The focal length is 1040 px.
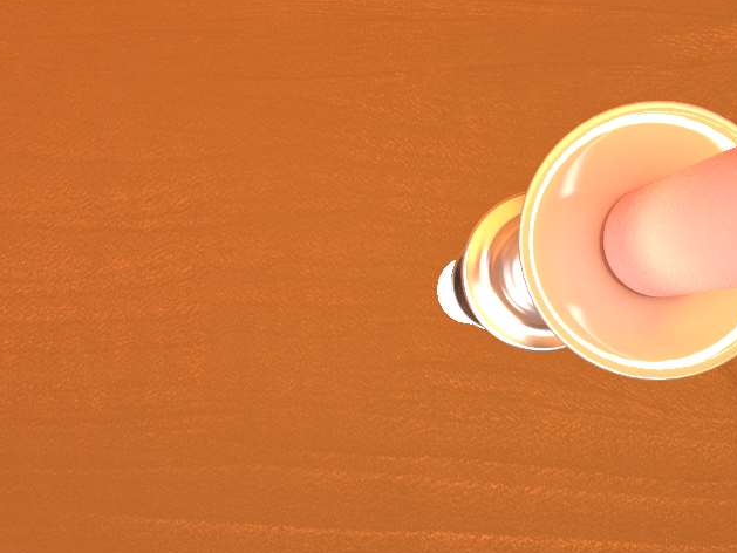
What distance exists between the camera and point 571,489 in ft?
0.91

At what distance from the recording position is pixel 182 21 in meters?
0.29

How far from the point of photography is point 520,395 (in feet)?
0.92

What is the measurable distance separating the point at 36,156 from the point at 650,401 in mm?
179

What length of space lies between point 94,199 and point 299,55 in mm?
68

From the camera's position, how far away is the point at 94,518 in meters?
0.28

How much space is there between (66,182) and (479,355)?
122 millimetres

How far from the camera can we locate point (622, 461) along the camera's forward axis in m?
0.28

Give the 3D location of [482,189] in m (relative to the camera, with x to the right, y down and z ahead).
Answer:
(0.03, -0.02, 0.28)

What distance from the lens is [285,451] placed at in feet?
0.93

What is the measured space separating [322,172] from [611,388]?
10cm

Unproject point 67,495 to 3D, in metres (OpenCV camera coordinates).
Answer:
(-0.08, 0.06, 0.28)

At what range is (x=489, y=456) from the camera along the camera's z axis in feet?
0.92

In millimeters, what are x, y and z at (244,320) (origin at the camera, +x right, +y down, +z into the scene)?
(-34, 12, 284)

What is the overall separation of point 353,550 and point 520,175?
0.37 ft

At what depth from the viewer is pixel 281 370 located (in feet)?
0.93

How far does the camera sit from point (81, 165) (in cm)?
29

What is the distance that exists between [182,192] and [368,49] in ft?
0.21
